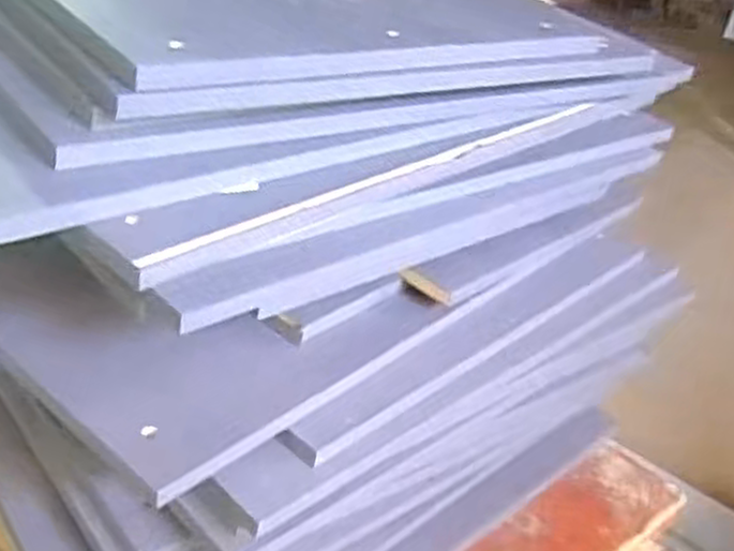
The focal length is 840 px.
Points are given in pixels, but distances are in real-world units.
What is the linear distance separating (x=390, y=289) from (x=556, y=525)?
373 mm

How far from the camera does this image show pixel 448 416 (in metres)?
0.83

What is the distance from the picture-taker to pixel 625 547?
97.2 cm

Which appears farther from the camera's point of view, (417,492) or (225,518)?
(417,492)

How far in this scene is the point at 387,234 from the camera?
76.6cm

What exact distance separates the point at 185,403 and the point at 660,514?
1.954 ft

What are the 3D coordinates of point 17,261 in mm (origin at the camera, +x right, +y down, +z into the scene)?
(-310, -13, 732)

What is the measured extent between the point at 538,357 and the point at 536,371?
0.02 metres

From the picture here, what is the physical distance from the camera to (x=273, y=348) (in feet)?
2.72

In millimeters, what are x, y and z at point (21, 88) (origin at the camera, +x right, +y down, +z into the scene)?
(-257, -139, 618)

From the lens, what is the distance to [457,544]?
3.029ft

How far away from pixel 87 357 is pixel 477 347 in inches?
14.67

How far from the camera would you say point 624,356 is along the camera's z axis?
104.3cm

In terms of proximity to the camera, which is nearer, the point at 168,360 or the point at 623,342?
the point at 168,360

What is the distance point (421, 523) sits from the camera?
86.9 centimetres

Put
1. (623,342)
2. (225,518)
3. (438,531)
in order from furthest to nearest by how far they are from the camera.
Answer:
(623,342)
(438,531)
(225,518)

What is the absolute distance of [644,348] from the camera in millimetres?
1068

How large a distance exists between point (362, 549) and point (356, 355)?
186 millimetres

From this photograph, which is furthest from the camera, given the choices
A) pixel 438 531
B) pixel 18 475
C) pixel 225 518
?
pixel 438 531

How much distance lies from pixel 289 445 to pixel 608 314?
48.2 cm

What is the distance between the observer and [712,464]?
2370 millimetres

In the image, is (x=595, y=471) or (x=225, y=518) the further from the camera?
(x=595, y=471)

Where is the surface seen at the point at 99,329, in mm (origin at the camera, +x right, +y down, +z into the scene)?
(-250, 51, 774)
